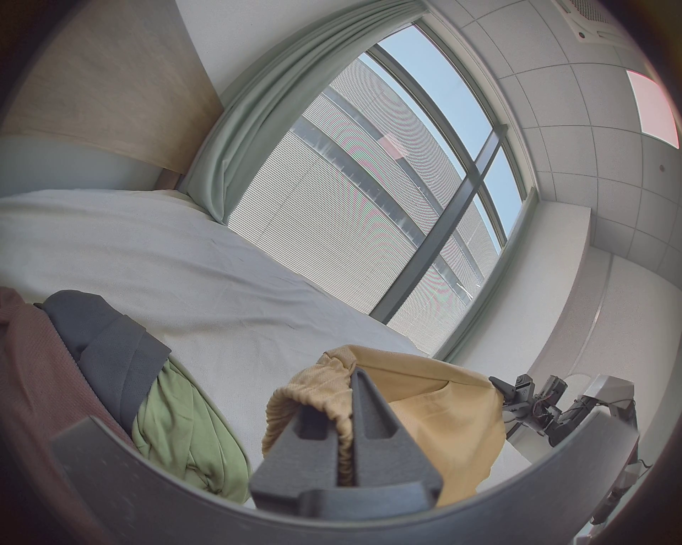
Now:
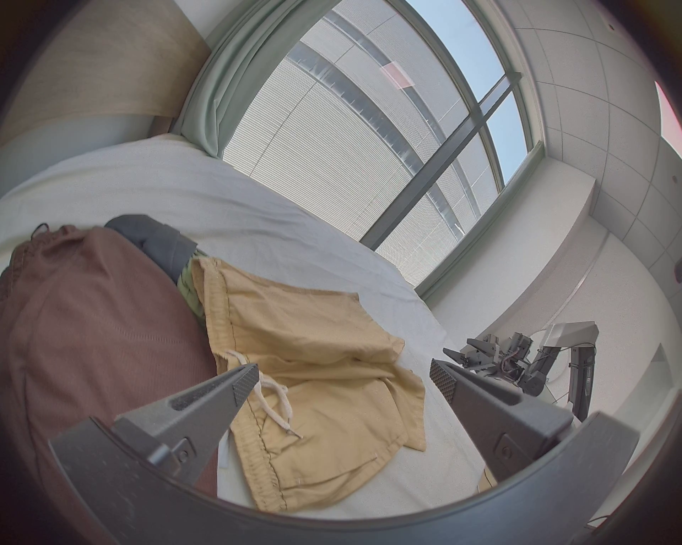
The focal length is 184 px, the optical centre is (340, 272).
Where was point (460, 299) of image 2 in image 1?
[478, 365]
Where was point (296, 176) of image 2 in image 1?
[303, 248]
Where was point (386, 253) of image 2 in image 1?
[398, 326]
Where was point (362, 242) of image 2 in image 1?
[372, 316]
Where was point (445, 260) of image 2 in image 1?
[458, 327]
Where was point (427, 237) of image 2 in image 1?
[438, 305]
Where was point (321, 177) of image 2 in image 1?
[329, 250]
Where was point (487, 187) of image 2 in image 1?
[490, 245]
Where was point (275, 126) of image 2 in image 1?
[284, 196]
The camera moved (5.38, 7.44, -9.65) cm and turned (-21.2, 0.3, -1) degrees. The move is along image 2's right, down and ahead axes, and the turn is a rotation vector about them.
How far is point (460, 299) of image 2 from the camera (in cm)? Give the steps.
In image 1: (478, 365)
Lens distortion: too large to triangulate
Depth by eye ≈ 183.7 cm
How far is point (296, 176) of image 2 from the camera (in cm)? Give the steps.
In image 1: (303, 248)
Lens distortion: too large to triangulate
Depth by eye ≈ 109.4 cm
